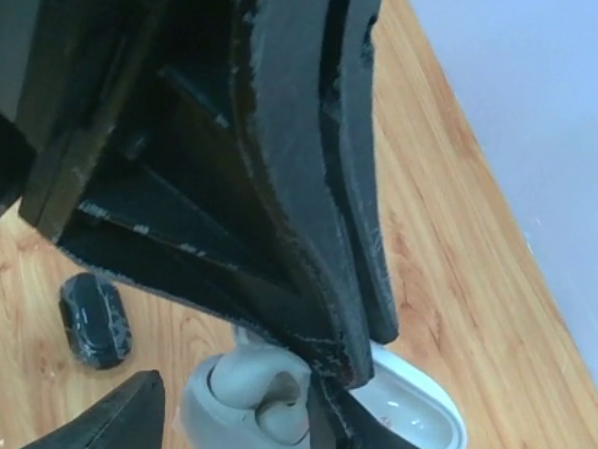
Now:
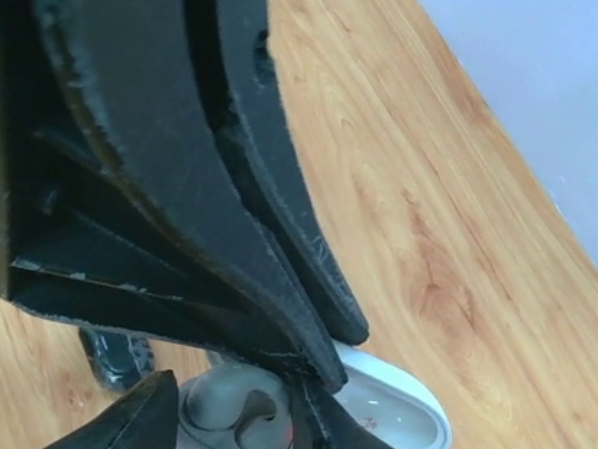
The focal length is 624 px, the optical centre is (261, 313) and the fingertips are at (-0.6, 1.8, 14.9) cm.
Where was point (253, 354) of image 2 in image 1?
[287, 337]
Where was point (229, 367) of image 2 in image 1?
[259, 346]
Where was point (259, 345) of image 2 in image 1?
[296, 328]
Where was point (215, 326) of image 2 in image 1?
[251, 303]
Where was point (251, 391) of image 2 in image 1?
[278, 373]
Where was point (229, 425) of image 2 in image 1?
[251, 404]
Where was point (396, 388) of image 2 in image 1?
[420, 390]
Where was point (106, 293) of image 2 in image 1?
[156, 253]
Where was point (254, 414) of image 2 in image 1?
[274, 398]
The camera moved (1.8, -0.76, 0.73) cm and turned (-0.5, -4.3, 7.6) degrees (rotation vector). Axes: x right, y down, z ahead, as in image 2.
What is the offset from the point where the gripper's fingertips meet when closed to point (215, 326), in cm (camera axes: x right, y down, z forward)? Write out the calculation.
Same point in image 1: (251, 303)
Lens distortion: small
With the camera's turn undone = (251, 303) rotated by (0.5, 4.3, -7.6) degrees = (296, 296)
Disparity in x = 296 - 215 = 81 px
Pixels from centre = 296 - 261 = 35 px
Depth = (focal length * move right - pixels from centre * move ahead) / disparity = (624 * 1.8 - 35 * 0.73) / 81 = (1123.2 - 25.55) / 81 = 1097.65 / 81 = 13.6 cm
Right of the camera = (x - centre x) * depth / focal length = (215 - 261) * 13.6 / 624 = -1.0 cm
Down from the camera = (y - centre y) * depth / focal length = (326 - 313) * 13.6 / 624 = 0.3 cm
From the fingertips = (right, down, depth) - fingertips = (-1.0, 0.3, 13.6) - (-0.6, 1.8, 14.9) = (-0.4, -1.5, -1.3) cm
If I closed now, would that point be between the fingertips? no
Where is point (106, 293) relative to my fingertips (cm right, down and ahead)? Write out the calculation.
Same point in image 1: (156, 253)
Lens distortion: small
With the camera's turn undone = (156, 253) rotated by (0.5, 4.3, -7.6) degrees = (196, 259)
Disparity in x = 196 - 106 = 90 px
Pixels from centre = 196 - 261 = -65 px
Depth = (focal length * move right - pixels from centre * move ahead) / disparity = (624 * 1.8 - (-65) * 0.73) / 90 = (1123.2 - (-47.45)) / 90 = 1170.65 / 90 = 13.0 cm
Right of the camera = (x - centre x) * depth / focal length = (106 - 261) * 13.0 / 624 = -3.2 cm
Down from the camera = (y - centre y) * depth / focal length = (293 - 313) * 13.0 / 624 = -0.4 cm
From the fingertips = (right, down, depth) - fingertips = (-3.2, -0.4, 13.0) - (-0.6, 1.8, 14.9) = (-2.6, -2.2, -1.9) cm
If I closed now, would that point be between the fingertips? no
